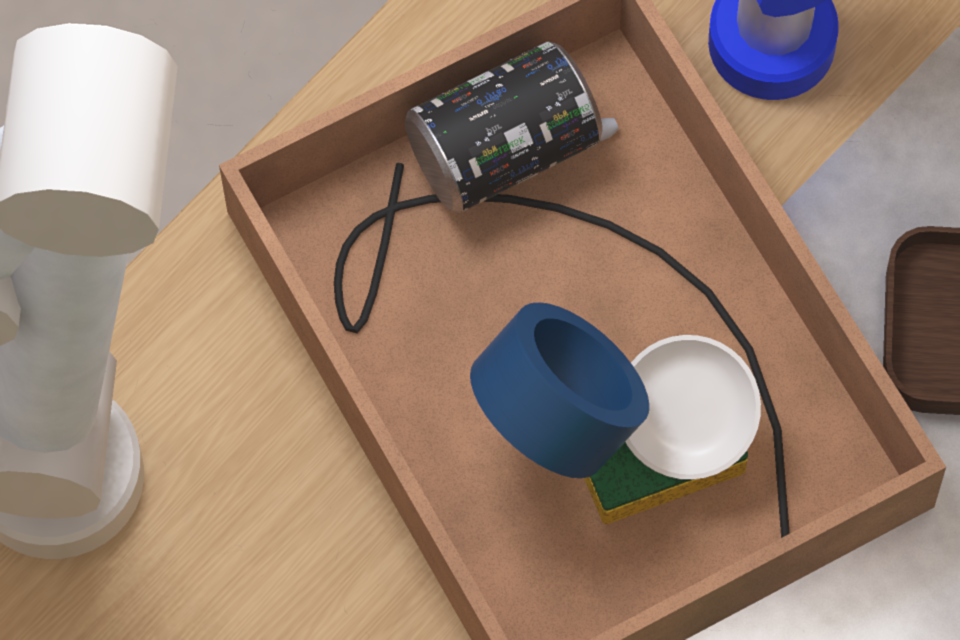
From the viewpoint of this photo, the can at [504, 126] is 8.1 feet away.
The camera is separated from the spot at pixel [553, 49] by 8.1 feet.
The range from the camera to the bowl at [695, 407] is 8.0 feet.
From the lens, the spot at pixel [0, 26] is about 11.0 feet away.
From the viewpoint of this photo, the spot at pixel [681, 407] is 8.0 feet away.
